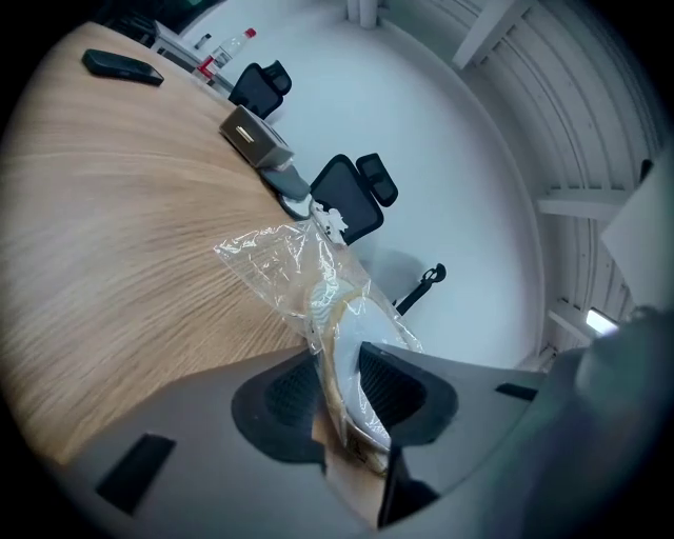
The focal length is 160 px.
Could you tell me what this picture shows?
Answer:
A wide, round-edged view shows a grey gripper with black pads holding a plastic-wrapped item over a wooden table, with a small box, a bottle with a red cap and black office chairs in a white room.
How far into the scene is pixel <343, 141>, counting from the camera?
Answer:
121.7 cm
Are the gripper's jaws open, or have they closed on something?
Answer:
The jaws have closed on something, though what's between them keeps them from meeting.
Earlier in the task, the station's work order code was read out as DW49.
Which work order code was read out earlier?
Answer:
The work order code was DW49.
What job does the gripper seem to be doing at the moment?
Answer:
It seems to be picking up or moving an item in clear plastic wrapping at a wooden table.
